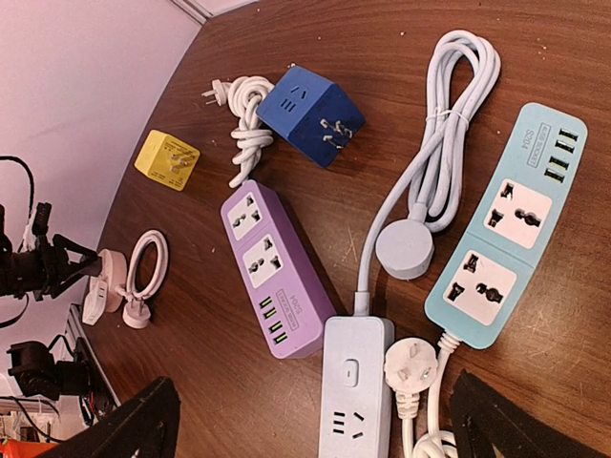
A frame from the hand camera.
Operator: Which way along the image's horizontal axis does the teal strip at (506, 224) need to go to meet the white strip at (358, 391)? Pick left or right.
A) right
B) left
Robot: B) left
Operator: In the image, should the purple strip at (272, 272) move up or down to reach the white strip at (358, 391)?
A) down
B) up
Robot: A) down
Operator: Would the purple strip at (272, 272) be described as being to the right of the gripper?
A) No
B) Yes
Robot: A) No
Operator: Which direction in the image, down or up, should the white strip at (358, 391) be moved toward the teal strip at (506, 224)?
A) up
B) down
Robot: A) up
